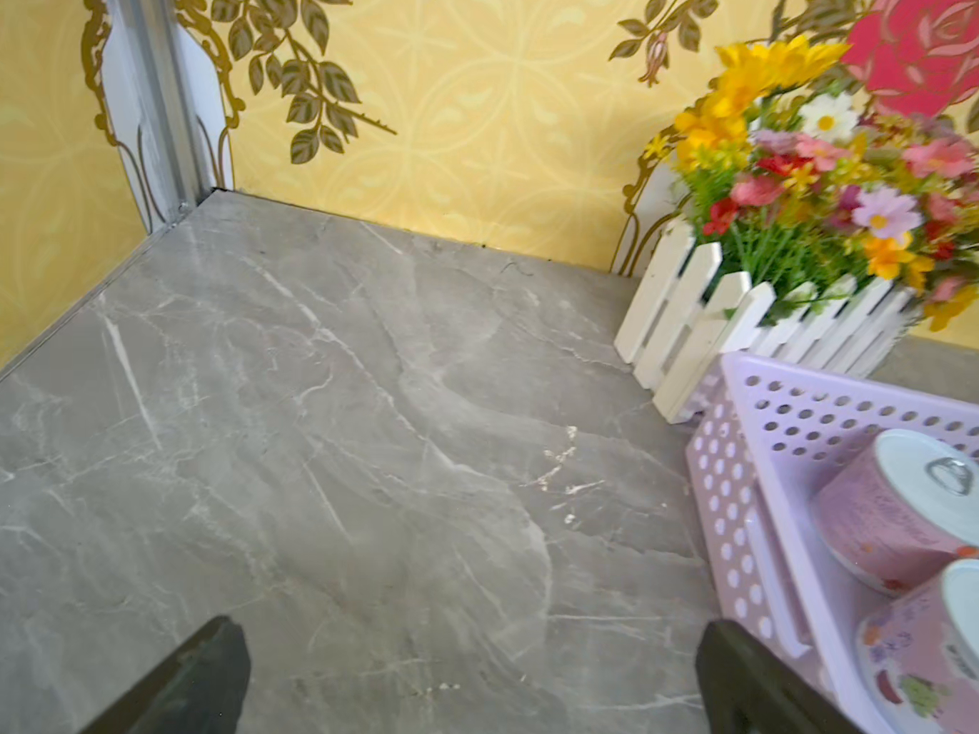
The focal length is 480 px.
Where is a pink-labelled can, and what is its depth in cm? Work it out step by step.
Pixel: (911, 510)
Endpoints: (855, 576), (976, 463)
Size in the image = √((976 − 855)² + (576 − 463)²) = 166 px
True size ≈ 9.7 cm
Distance from the camera = focal length × true size / size in the image = 480 × 9.7 / 166 = 28.0 cm
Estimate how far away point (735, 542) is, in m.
0.26
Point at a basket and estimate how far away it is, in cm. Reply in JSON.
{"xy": [787, 420], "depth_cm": 32.0}
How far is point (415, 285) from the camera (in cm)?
44.2
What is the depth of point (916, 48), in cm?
39.5
